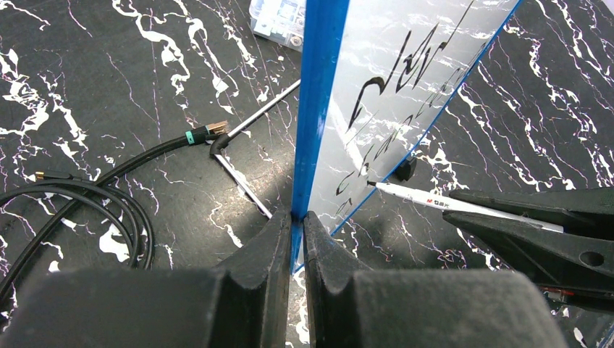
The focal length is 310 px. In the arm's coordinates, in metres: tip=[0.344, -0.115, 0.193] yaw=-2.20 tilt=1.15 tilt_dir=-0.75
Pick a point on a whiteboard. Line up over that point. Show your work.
Whiteboard: pixel (414, 43)
Spot straight below the gripper: (296, 214)
Offset right in the image ≈ 0.025 m
Offset up in the image ≈ 0.051 m
Image right, in the arm's axes = (cos(yaw), sin(yaw)) = (cos(-2.20), sin(-2.20)) = (-0.589, -0.808)
Image up, in the arm's axes = (-sin(yaw), cos(yaw)) = (0.808, -0.589)
Move = offset right × image right + offset up × image up = 0.025 × (-0.589, -0.808) + 0.051 × (0.808, -0.589) = (0.026, -0.050) m
New position = tip + move = (0.344, -0.115) + (0.026, -0.050) = (0.370, -0.165) m
Length of the move = √(0.026² + (-0.050)²) = 0.056 m
Already lined up (within 0.02 m)? 0.056 ≥ 0.02, so no
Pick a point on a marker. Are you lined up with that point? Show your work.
Marker: pixel (429, 199)
Spot straight below the gripper: (296, 214)
Offset right in the image ≈ 0.111 m
Offset up in the image ≈ 0.020 m
Image right, in the arm's axes = (cos(yaw), sin(yaw)) = (cos(-2.20), sin(-2.20)) = (-0.589, -0.808)
Image up, in the arm's axes = (-sin(yaw), cos(yaw)) = (0.808, -0.589)
Move = offset right × image right + offset up × image up = 0.111 × (-0.589, -0.808) + 0.020 × (0.808, -0.589) = (-0.049, -0.101) m
New position = tip + move = (0.344, -0.115) + (-0.049, -0.101) = (0.295, -0.216) m
Length of the move = √((-0.049)² + (-0.101)²) = 0.112 m
Lined up (within 0.02 m)? 0.112 ≥ 0.02, so no
